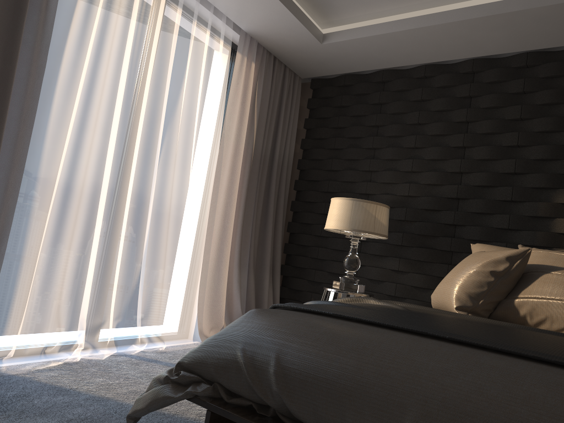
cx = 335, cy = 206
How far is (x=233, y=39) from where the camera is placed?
408 centimetres

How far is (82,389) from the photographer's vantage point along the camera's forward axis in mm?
2348

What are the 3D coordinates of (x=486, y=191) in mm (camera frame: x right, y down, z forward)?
(1098, -107, 3529)

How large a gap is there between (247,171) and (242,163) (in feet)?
0.27

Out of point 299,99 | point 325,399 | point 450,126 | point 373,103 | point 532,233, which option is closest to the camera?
point 325,399

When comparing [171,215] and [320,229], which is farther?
[320,229]

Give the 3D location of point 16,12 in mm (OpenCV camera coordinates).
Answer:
(-1502, -917, 2286)

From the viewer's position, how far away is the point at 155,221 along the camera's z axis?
10.8 ft

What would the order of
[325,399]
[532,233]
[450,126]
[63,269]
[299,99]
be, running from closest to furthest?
[325,399] < [63,269] < [532,233] < [450,126] < [299,99]

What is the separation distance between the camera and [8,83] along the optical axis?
2243 mm

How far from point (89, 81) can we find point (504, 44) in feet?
9.00

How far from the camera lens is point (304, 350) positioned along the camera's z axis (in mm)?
1544

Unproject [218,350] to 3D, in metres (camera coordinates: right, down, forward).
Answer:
(-0.41, 0.51, 1.71)

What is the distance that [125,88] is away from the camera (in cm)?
302

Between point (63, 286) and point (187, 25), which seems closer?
point (63, 286)

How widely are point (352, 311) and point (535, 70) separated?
256cm

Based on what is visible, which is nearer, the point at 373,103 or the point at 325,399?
the point at 325,399

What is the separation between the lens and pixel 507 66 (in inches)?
142

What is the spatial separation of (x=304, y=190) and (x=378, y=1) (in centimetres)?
176

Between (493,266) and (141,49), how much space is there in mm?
2438

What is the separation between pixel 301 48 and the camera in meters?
4.05

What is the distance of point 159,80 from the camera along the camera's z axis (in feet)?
10.5

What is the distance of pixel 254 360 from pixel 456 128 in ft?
8.84
